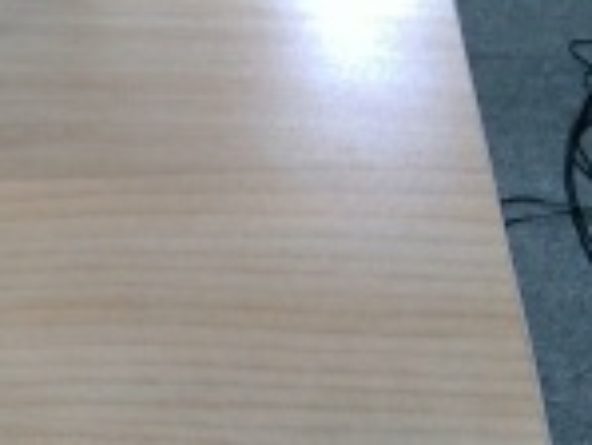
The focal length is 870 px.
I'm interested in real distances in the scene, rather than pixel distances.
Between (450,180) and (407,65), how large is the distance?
53 mm

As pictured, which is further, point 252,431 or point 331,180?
point 331,180

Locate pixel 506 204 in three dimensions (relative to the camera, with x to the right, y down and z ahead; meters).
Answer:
(0.267, -0.023, 1.161)

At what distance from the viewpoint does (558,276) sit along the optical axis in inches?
42.17

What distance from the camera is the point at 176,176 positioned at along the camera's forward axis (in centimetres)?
22.1

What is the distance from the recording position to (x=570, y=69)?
1.395 meters

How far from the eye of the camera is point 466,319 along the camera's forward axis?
0.621 ft

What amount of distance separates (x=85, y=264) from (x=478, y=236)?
9.2cm

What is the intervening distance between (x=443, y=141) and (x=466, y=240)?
0.038m

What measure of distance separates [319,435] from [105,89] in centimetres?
13.1

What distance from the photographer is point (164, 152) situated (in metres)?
0.229

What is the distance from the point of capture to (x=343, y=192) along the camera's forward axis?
0.219 metres

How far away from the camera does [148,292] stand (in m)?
0.192

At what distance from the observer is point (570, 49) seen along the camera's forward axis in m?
1.440

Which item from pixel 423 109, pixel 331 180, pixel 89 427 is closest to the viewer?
pixel 89 427

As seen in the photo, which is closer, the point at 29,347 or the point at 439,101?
the point at 29,347

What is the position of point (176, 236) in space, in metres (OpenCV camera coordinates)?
(-0.029, 0.003, 0.206)

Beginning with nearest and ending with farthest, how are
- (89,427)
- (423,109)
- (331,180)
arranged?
(89,427)
(331,180)
(423,109)

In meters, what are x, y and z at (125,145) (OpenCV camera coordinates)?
(-0.047, -0.021, 0.231)

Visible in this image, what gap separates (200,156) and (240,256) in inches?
1.54

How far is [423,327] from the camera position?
7.38 inches

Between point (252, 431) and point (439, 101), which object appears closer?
point (252, 431)

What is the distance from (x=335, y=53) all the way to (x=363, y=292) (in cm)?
9.8
